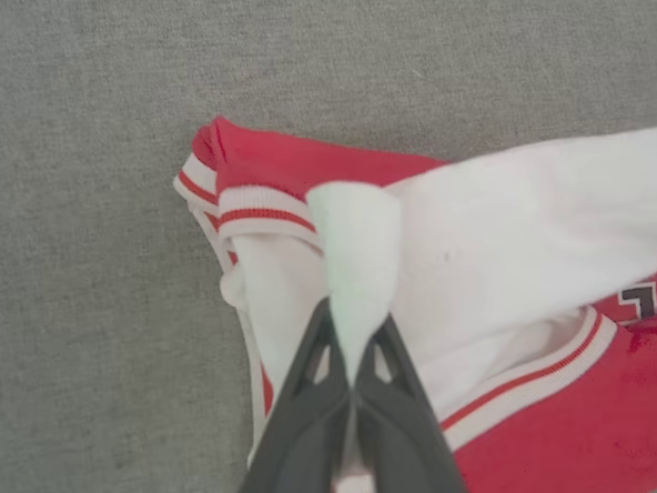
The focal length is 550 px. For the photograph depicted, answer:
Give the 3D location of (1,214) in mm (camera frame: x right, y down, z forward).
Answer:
(-121, -12, 208)

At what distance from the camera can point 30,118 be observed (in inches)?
8.45

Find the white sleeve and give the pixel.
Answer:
(562, 203)

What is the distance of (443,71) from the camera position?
9.30 inches

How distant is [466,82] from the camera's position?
23.7cm

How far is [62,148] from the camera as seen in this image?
214mm

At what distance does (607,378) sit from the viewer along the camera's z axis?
0.221 meters

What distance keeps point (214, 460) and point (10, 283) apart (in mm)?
99

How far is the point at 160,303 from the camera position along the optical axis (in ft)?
0.688

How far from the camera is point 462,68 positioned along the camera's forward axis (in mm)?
238

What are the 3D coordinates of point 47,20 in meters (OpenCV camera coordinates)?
(-0.115, -0.092, 0.222)

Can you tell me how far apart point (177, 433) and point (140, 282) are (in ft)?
0.187

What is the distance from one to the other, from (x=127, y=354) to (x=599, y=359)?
0.186 metres

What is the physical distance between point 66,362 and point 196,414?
5.1 cm

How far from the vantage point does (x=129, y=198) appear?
0.213 m
